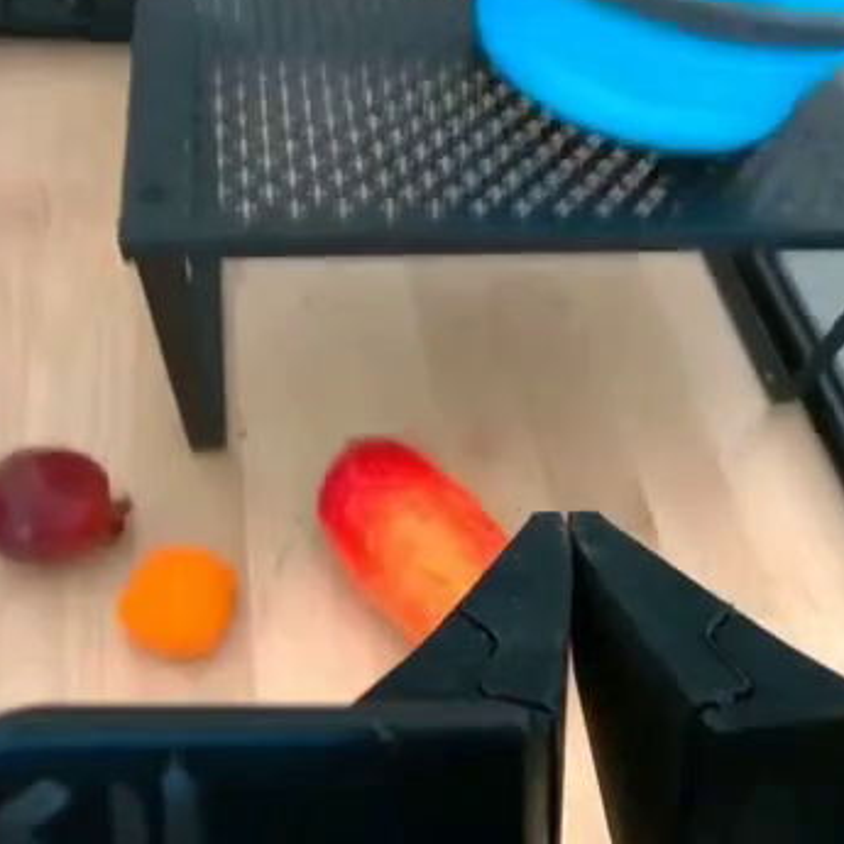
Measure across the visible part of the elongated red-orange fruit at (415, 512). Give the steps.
True span ≈ 5.4 cm
Endpoints: (352, 575), (451, 477)
Apparent span = √((451 − 352)² + (575 − 477)²) = 139 px
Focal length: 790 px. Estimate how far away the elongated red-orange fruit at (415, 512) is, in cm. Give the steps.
Distance = focal length × true span ÷ apparent span = 790 × 5.4 ÷ 139 = 30.7 cm
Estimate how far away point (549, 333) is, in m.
0.44
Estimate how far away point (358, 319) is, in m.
0.42
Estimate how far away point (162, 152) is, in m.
0.27
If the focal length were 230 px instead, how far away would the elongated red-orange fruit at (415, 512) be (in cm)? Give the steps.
Distance = focal length × true span ÷ apparent span = 230 × 5.4 ÷ 139 = 8.9 cm
